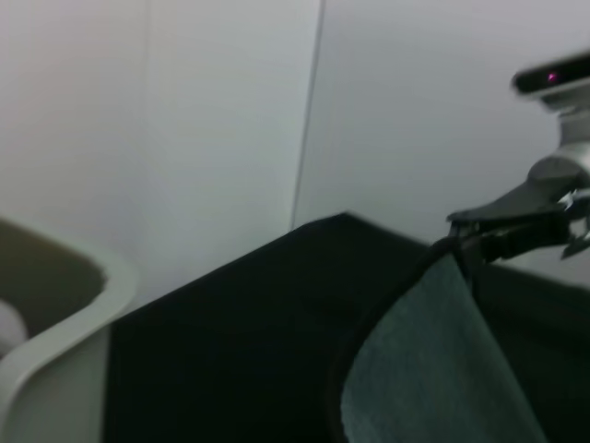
Checking: how far is pixel (101, 384) from my camera right now? -> Pixel (101, 384) sits about 7.4 inches away.
How far is pixel (17, 271) from where the picture was taken? -> Pixel (17, 271) sits about 8.9 inches away.
Distance of pixel (62, 367) from camera < 4 inches? Answer yes or no. -> no
Depth reading at pixel (220, 357)? -> Roughly 21.7 inches from the viewpoint.
